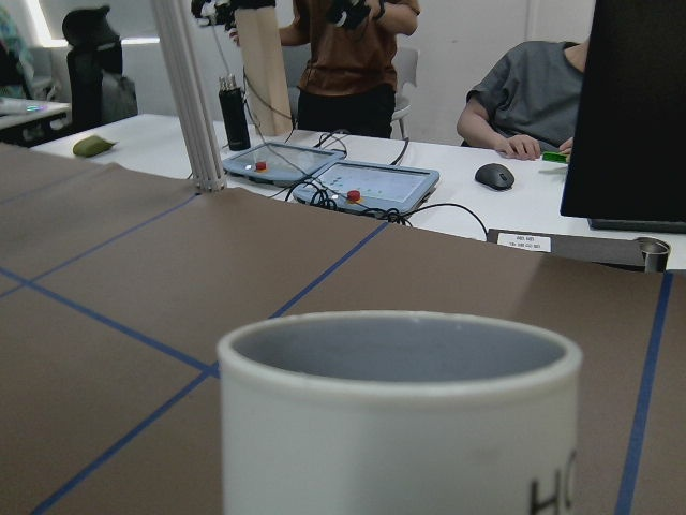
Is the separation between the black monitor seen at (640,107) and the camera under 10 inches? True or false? false
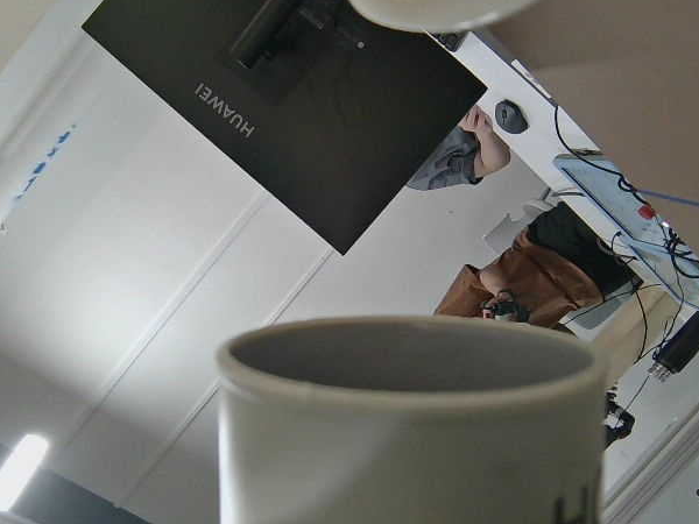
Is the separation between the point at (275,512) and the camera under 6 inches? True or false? true
